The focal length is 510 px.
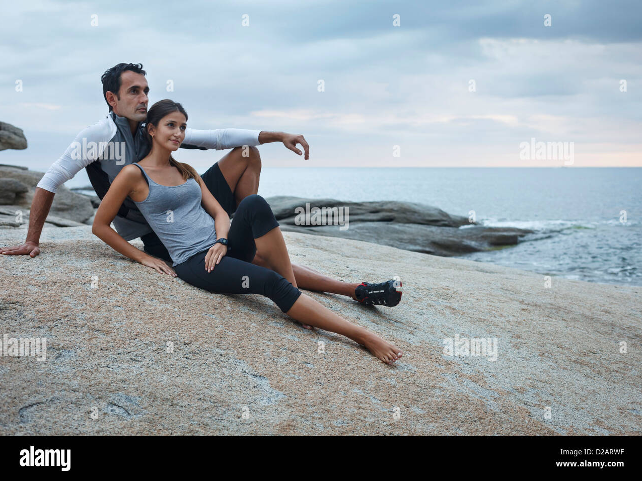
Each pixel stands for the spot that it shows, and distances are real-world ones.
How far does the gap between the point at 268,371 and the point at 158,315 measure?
0.92 metres

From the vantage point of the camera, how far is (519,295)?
6.46 metres

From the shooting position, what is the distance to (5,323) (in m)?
3.32

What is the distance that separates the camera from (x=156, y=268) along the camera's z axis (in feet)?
13.8

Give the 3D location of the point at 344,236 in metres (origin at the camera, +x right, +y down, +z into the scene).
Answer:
(0.72, -0.13, 15.52)

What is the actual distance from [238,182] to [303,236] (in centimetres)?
438

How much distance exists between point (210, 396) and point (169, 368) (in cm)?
34

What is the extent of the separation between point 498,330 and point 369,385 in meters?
2.14

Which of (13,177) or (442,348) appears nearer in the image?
(442,348)

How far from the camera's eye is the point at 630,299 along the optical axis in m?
7.36

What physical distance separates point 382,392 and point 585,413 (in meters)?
1.58

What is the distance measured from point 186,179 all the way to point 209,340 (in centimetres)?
154

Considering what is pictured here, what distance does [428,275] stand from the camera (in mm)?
6810

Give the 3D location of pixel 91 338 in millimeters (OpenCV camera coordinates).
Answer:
(-1474, 629, 3274)

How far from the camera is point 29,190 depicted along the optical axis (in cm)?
1362

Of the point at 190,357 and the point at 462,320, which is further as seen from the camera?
the point at 462,320

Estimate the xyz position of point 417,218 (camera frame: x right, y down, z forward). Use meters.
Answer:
(3.69, -0.86, 19.53)

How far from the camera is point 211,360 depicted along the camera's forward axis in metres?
3.30

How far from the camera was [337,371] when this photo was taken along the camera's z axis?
3.47m

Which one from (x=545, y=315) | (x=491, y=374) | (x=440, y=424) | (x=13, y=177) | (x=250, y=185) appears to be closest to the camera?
(x=440, y=424)

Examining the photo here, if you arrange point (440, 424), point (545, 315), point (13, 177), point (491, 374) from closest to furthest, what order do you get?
point (440, 424) → point (491, 374) → point (545, 315) → point (13, 177)

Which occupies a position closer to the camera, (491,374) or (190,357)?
(190,357)

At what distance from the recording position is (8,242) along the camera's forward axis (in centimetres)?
500
